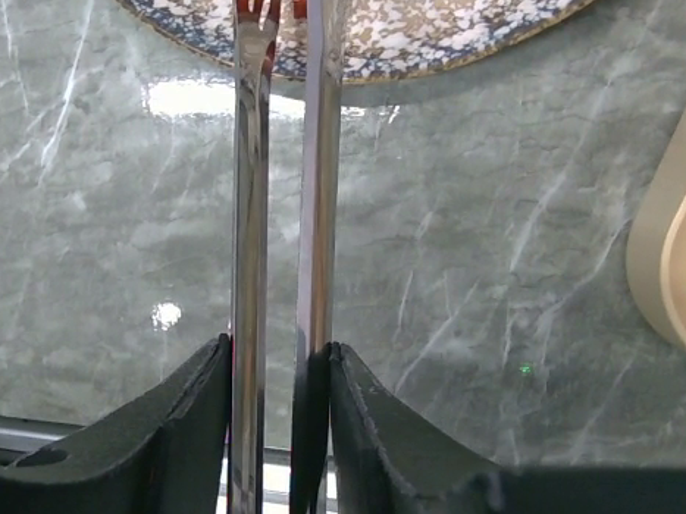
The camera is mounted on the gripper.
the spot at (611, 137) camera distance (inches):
8
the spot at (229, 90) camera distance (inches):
9
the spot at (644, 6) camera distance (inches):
8
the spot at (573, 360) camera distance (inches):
9
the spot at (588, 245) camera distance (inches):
9
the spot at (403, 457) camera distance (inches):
3
